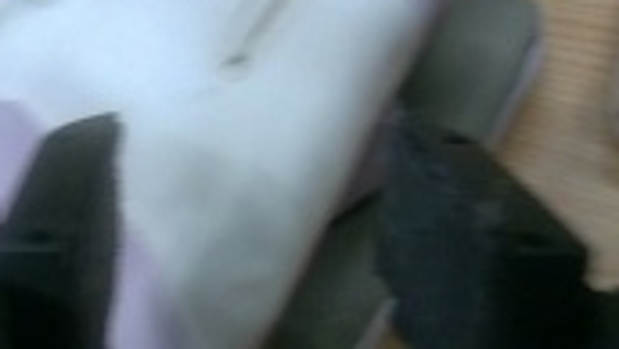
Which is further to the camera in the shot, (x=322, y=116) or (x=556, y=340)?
(x=322, y=116)

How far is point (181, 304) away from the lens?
11.6 centimetres

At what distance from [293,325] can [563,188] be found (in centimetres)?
6.6

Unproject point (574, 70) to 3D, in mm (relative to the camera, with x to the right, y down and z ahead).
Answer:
(61, -25, 196)

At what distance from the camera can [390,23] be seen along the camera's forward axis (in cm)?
14.8

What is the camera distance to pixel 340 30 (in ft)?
0.472

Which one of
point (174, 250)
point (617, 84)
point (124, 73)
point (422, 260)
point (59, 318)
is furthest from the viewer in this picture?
point (617, 84)

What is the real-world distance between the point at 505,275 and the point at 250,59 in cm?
7.6

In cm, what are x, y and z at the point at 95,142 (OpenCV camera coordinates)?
(-2.7, -0.4, 9.4)

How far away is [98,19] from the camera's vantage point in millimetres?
156

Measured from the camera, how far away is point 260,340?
0.424ft

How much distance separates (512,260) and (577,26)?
14.0 cm

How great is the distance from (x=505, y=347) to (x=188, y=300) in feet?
0.171

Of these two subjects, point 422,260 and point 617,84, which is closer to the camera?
point 422,260

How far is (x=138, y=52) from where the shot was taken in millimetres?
147

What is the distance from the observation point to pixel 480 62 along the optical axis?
0.187m

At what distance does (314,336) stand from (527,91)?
7.7 centimetres

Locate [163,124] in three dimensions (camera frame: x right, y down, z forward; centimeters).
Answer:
(-2.6, -0.9, 13.5)

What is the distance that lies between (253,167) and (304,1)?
38mm

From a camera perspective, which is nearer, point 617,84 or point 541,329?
point 541,329

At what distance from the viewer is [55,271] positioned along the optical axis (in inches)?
2.79

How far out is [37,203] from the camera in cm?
7.9

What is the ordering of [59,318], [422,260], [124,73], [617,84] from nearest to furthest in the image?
[59,318] < [422,260] < [124,73] < [617,84]
